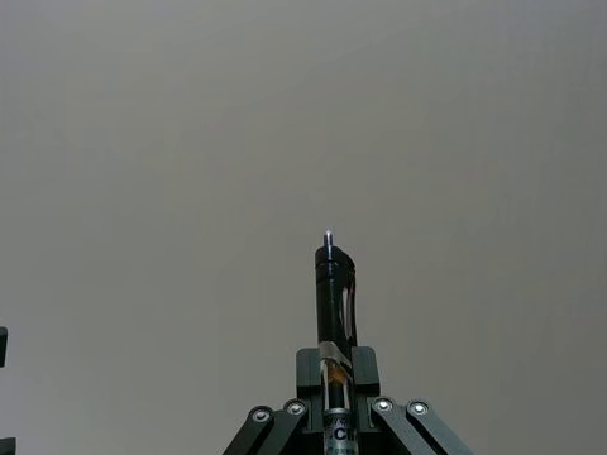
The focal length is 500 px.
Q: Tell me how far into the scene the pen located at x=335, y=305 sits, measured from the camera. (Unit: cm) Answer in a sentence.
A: The pen located at x=335, y=305 lies at roughly 16.4 cm from the camera.
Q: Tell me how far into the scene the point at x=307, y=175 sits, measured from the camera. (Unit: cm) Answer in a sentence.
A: The point at x=307, y=175 lies at roughly 34.3 cm from the camera.
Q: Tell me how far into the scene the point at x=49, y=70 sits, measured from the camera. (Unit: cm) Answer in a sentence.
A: The point at x=49, y=70 lies at roughly 46.2 cm from the camera.
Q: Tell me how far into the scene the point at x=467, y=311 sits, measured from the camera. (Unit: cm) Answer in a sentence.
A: The point at x=467, y=311 lies at roughly 29.2 cm from the camera.
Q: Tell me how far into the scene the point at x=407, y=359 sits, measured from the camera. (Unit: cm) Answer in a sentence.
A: The point at x=407, y=359 lies at roughly 30.7 cm from the camera.
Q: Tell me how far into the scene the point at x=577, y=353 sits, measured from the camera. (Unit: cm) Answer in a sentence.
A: The point at x=577, y=353 lies at roughly 26.4 cm from the camera.
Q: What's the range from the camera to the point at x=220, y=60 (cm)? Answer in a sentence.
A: The point at x=220, y=60 has a depth from the camera of 37.8 cm.
